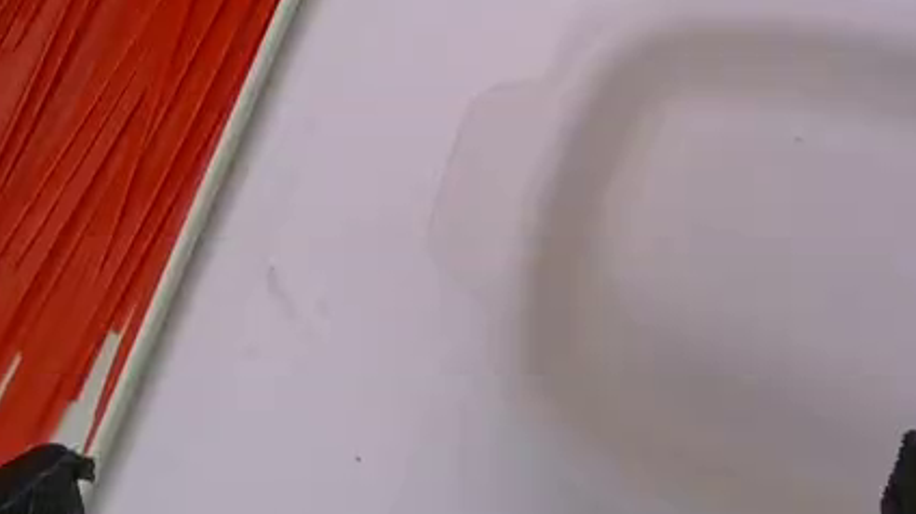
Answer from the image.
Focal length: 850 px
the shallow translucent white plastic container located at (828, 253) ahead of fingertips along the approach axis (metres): 0.147
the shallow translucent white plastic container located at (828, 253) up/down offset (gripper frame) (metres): 0.058 down
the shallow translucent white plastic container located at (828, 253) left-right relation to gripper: right
